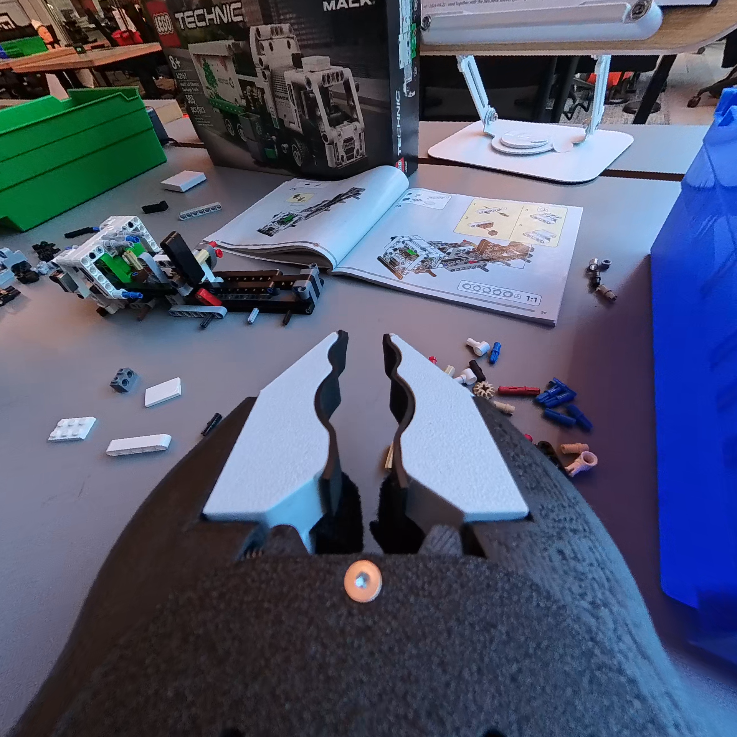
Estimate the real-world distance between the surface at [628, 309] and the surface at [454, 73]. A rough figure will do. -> around 127 centimetres
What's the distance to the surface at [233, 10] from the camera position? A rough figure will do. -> around 34 centimetres
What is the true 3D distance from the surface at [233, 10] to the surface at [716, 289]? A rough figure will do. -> around 51 centimetres
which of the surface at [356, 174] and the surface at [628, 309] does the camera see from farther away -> the surface at [356, 174]
